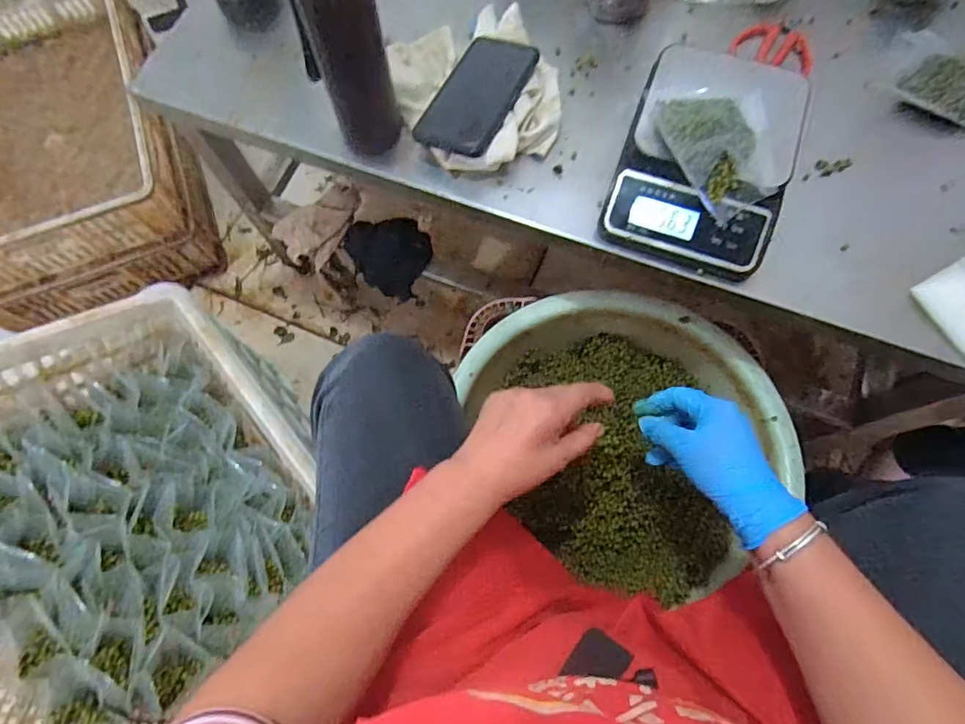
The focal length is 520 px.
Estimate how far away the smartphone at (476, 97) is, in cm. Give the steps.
Edge pixels: (514, 42), (443, 151)
Actual size across the line of sight ≈ 13.4 cm
Size in the image = √((514 − 443)² + (151 − 42)²) = 130 px
Depth = focal length × actual size ÷ size in the image = 520 × 13.4 ÷ 130 = 53.6 cm
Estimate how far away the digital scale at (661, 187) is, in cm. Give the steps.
Edge pixels: (742, 58), (672, 264)
Actual size across the line of sight ≈ 20.8 cm
Size in the image = √((742 − 672)² + (264 − 58)²) = 218 px
Depth = focal length × actual size ÷ size in the image = 520 × 20.8 ÷ 218 = 49.6 cm
